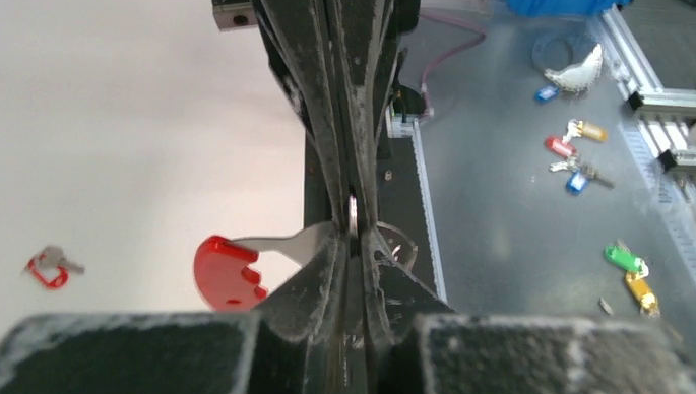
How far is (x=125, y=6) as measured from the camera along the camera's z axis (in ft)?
2.291

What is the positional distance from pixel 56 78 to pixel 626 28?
99.4cm

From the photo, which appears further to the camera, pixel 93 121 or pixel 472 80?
pixel 472 80

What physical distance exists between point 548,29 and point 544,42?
4.2 cm

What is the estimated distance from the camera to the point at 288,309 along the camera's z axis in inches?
3.18

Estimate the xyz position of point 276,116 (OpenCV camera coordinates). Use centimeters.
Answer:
(-10.0, -11.5, 61.7)

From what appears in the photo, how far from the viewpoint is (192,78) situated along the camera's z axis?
2.083ft

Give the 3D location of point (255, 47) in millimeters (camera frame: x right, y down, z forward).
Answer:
(-146, -237, 686)

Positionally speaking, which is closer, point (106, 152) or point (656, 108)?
point (106, 152)

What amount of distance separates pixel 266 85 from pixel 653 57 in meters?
2.383

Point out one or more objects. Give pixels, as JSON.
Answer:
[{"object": "keyring", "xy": [397, 247]}]

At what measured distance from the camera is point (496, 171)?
0.607 m

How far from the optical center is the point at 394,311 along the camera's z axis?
79 mm

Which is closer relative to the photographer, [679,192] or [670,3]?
[679,192]

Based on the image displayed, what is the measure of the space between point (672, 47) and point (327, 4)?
287.5 centimetres

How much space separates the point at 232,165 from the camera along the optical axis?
1.862 feet

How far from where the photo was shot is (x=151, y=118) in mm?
591

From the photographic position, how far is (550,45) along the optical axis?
770 mm
